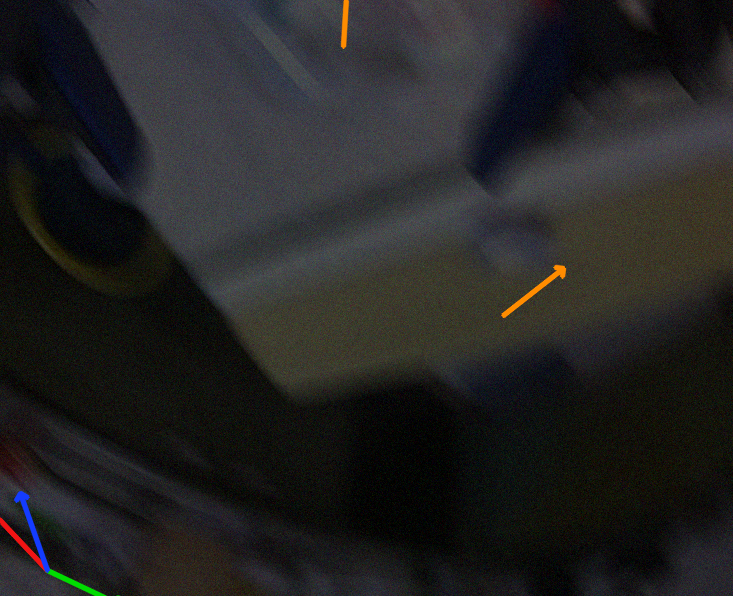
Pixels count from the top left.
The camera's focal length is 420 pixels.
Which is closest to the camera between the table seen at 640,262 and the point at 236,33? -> The point at 236,33
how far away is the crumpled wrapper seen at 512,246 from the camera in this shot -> 335 mm
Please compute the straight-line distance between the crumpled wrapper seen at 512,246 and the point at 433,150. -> 103 mm
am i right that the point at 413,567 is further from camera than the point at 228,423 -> Yes
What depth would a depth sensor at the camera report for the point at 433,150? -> 309 mm
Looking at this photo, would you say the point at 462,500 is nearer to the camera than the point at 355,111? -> No
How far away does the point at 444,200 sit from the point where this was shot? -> 341 mm
